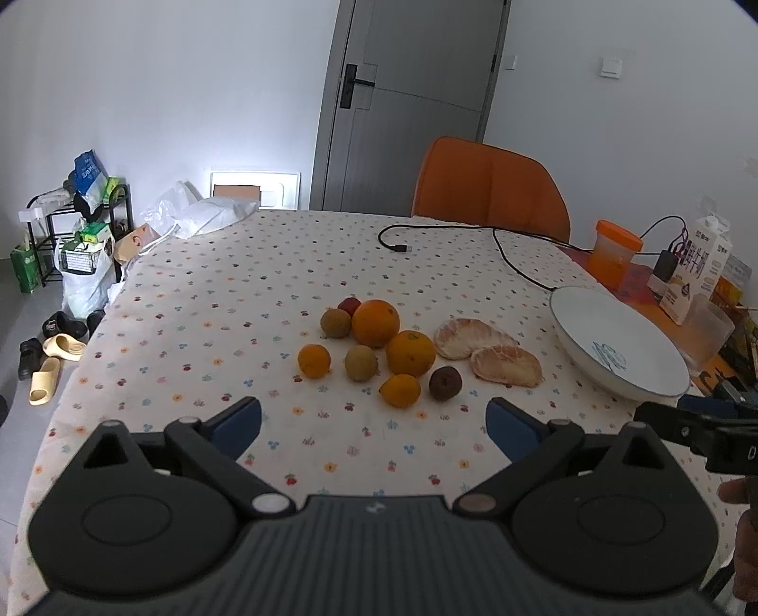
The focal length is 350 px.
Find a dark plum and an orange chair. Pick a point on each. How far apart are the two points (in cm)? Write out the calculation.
Dark plum: pixel (445, 383), depth ~ 26.2 cm
Orange chair: pixel (488, 185), depth ~ 87.6 cm
Gap in the image plane ~ 47.6 cm
Depth gap = 87.6 - 26.2 = 61.4 cm
Distance = sqrt(gap in the image plane**2 + depth gap**2) = sqrt(47.6**2 + 61.4**2) = 77.7 cm
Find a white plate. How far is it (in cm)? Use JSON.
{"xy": [616, 345], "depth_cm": 37.5}
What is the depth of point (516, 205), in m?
0.892
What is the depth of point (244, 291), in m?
0.350
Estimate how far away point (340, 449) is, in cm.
21.8
